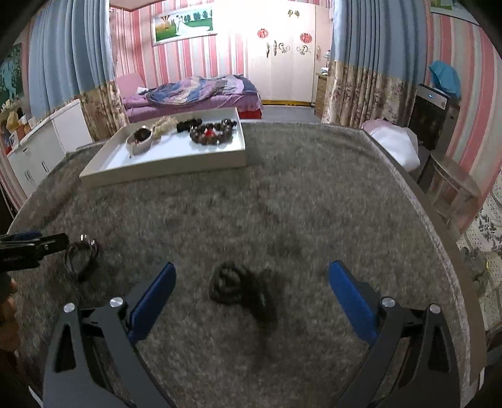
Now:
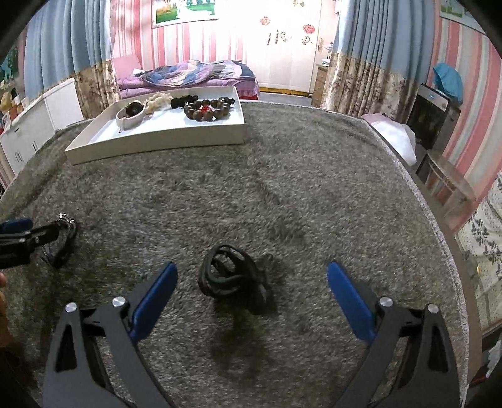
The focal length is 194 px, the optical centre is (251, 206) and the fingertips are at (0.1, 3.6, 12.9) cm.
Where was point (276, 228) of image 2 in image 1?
[276, 244]
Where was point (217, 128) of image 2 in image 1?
[221, 154]
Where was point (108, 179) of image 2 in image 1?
[123, 204]
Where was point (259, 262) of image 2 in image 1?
[261, 275]
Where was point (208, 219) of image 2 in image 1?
[216, 239]
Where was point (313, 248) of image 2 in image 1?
[308, 261]
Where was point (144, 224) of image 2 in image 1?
[160, 245]
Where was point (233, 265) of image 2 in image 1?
[238, 278]
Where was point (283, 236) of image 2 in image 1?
[282, 251]
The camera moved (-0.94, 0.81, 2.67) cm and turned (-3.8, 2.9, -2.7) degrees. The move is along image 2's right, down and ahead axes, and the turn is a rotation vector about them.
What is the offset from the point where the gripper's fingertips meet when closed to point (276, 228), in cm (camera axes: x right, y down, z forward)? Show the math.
In image 1: (276, 244)
Lens distortion: small
With the camera's turn undone = (276, 244) rotated by (3.8, -2.9, 2.7) degrees = (264, 232)
Shift in x = 264 - 276 = -12 px
Pixels from centre = 264 - 251 = 13 px
Depth = (focal length * move right - pixels from centre * move ahead) / shift = (194 * (-0.94) - 13 * 2.67) / (-12) = (-182.36 - 34.71) / (-12) = -217.07 / (-12) = 18.1 cm
Right of the camera = (x - centre x) * depth / focal length = (276 - 251) * 18.1 / 194 = 2.3 cm
Down from the camera = (y - centre y) * depth / focal length = (228 - 206) * 18.1 / 194 = 2.1 cm
Offset = (right, down, depth) - fingertips = (2.3, 2.1, 18.1) - (0.1, 3.6, 12.9) = (2.2, -1.5, 5.2) cm
Between the fingers? no
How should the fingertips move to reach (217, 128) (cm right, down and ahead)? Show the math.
In image 1: (221, 154)
Lens distortion: too large to triangulate
Estimated depth ≈ 25.3 cm
Right of the camera ≈ -4.7 cm
Down from the camera ≈ -10.9 cm
Offset = (right, down, depth) - fingertips = (-4.7, -10.9, 25.3) - (0.1, 3.6, 12.9) = (-4.8, -14.5, 12.4) cm
Between the fingers? no
